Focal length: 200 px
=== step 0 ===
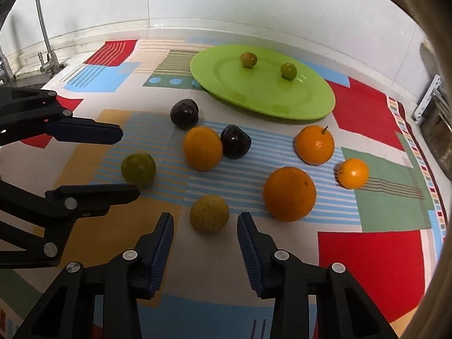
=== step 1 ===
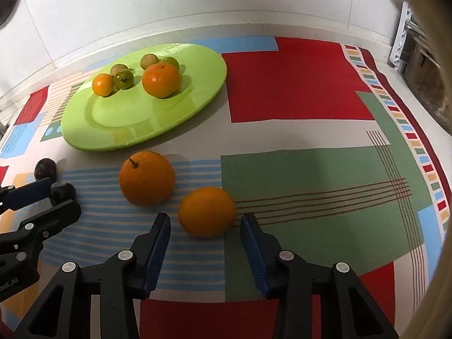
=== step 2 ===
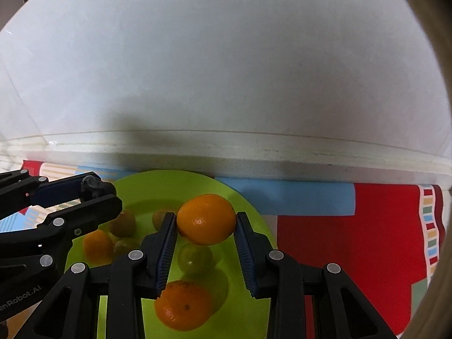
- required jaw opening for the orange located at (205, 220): 3.3cm
